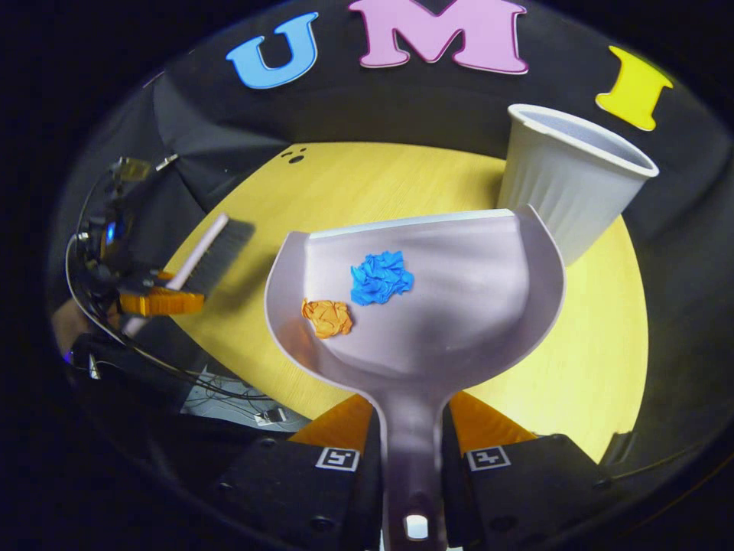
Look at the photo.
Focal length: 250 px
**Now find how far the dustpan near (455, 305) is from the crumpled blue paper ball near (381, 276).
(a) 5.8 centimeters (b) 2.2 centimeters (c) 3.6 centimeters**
a

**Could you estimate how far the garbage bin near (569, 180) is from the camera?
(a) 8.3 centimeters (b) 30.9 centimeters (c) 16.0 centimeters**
c

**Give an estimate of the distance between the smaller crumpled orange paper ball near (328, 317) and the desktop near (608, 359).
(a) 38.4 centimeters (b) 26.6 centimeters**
a

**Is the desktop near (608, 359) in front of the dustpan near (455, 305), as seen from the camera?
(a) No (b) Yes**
a

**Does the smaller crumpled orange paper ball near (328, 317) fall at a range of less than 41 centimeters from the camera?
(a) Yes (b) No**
a

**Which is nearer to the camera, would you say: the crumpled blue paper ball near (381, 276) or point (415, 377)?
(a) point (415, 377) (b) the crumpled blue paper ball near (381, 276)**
a

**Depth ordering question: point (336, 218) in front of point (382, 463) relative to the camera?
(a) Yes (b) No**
b

